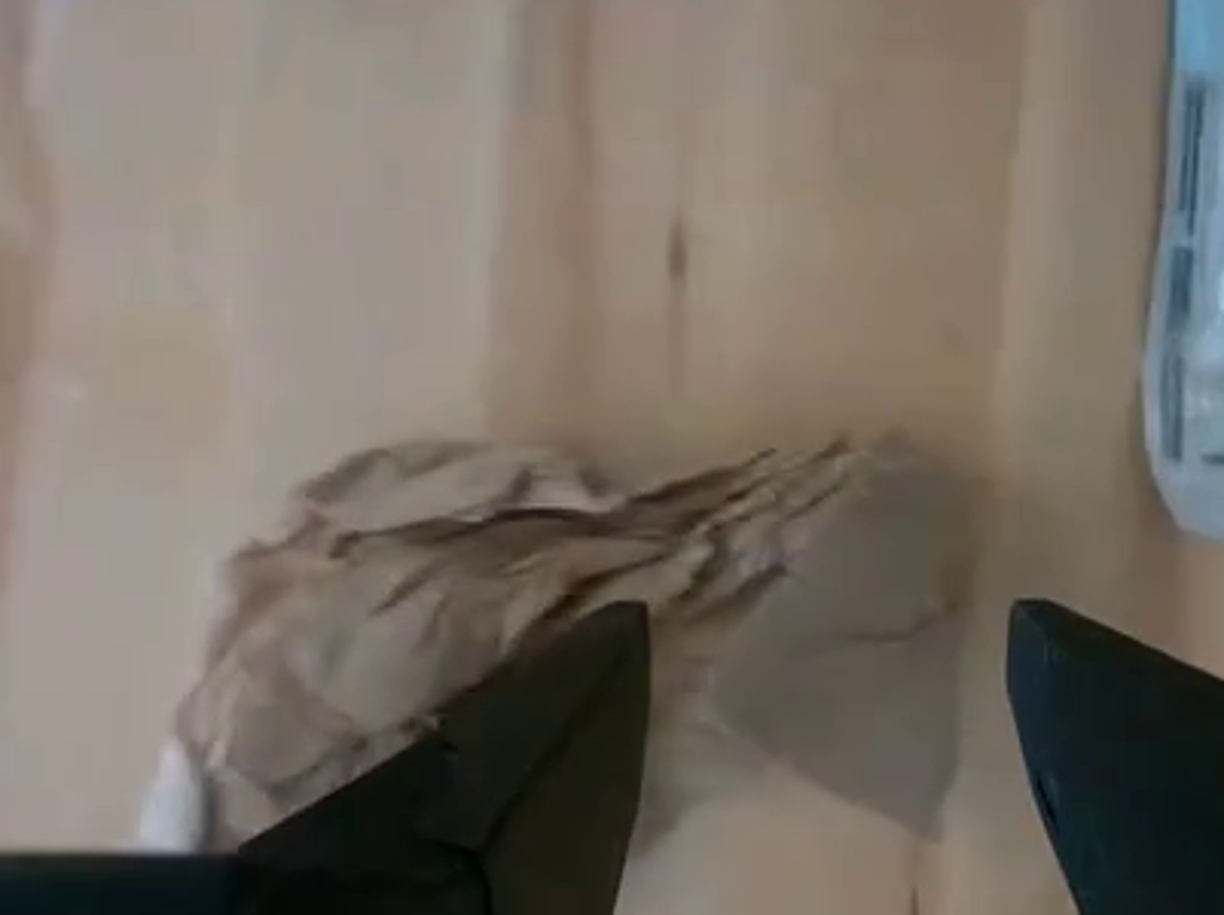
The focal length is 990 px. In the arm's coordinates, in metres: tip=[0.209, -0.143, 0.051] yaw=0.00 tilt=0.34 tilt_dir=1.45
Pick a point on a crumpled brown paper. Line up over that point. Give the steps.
Crumpled brown paper: at (459, 599)
Going straight down, the gripper lands at: (785, 583)
Offset right in the picture ≈ -0.051 m
Offset up in the picture ≈ -0.001 m
Picture right, in the arm's axes = (cos(yaw), sin(yaw)) = (cos(0.00), sin(0.00)) = (1.000, 0.000)
Picture up, in the arm's axes = (-sin(yaw), cos(yaw)) = (0.000, 1.000)
Move = offset right * picture right + offset up * picture up = -0.051 * (1.000, 0.000) + (-0.001) * (0.000, 1.000) = (-0.051, -0.001) m
Goal = tip + move = (0.209, -0.143) + (-0.051, -0.001) = (0.158, -0.144) m
Distance to move = sqrt((-0.051)^2 + (-0.001)^2) = 0.051 m
Already lined up (within 0.02 m)? 0.051 >= 0.02, so no
